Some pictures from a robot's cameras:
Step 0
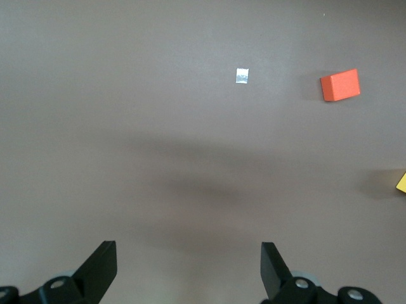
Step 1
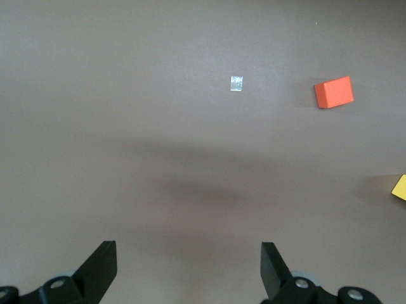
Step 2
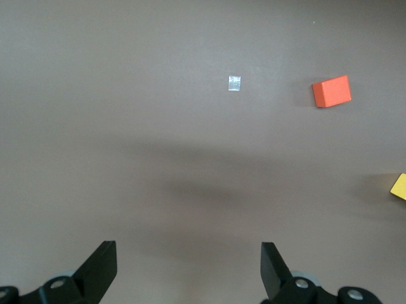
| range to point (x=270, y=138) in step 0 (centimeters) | 53.8 |
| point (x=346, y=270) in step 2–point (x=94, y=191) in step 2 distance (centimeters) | 63.6 |
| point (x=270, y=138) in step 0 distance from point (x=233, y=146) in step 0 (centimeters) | 8.3 |
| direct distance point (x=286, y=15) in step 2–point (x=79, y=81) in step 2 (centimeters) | 45.2 |
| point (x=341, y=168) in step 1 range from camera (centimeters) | 54.2 |
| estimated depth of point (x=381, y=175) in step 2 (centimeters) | 54.0 |
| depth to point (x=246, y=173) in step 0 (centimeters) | 55.9 |
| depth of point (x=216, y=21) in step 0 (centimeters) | 49.2 |
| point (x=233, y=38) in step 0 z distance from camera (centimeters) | 49.7 |
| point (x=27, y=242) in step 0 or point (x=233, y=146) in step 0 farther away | point (x=27, y=242) in step 0 |
